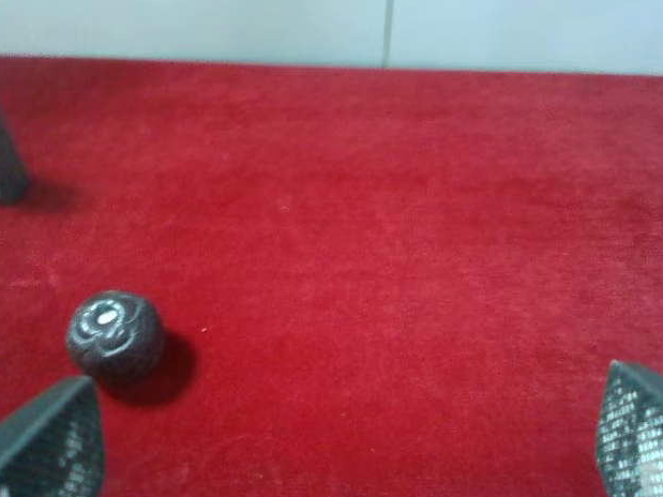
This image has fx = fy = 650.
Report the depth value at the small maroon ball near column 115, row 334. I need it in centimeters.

Around 39.9 centimeters

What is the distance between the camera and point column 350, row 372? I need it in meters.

Around 0.435 meters

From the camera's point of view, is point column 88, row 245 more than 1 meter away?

No

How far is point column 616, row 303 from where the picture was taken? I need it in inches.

Around 18.4 inches

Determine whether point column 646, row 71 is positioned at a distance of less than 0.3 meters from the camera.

No

